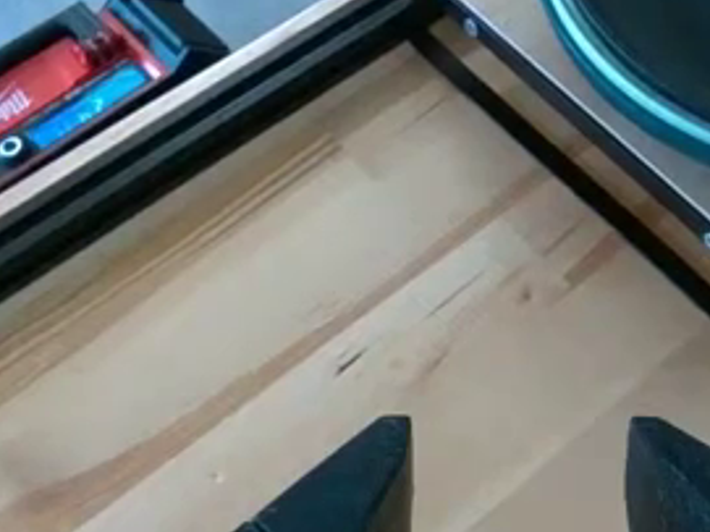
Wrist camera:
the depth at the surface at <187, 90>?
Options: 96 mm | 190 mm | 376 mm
376 mm
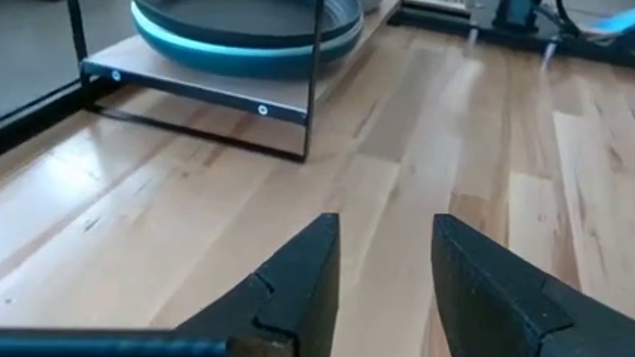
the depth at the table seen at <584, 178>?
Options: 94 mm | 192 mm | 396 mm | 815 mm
396 mm
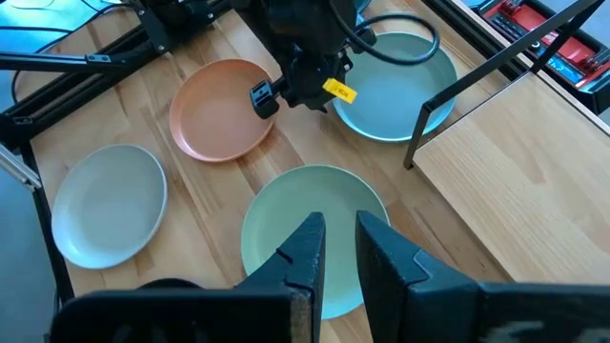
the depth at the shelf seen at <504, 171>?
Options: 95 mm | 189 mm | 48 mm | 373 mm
373 mm
